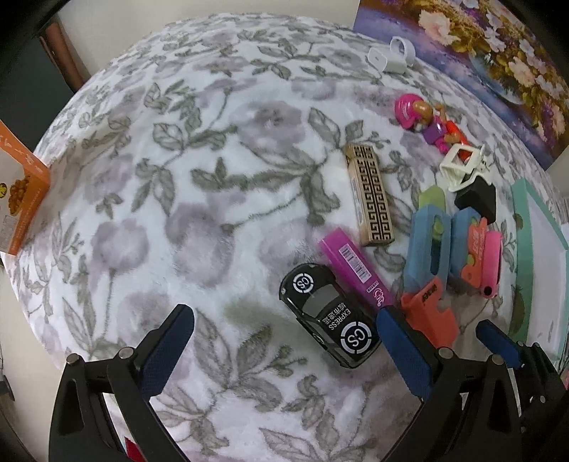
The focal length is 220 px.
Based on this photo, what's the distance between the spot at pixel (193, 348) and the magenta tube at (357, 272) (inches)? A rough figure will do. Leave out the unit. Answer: 5
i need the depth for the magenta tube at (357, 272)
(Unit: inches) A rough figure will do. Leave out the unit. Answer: 5
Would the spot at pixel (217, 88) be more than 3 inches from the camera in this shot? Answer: yes
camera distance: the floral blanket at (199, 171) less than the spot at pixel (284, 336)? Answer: no
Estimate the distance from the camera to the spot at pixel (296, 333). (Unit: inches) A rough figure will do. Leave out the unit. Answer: 5
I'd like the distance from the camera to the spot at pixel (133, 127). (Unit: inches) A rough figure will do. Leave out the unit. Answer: 7
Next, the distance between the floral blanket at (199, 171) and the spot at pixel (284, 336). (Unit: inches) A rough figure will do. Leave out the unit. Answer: 5
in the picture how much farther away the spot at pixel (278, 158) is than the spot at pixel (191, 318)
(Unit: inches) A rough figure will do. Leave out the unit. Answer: 2
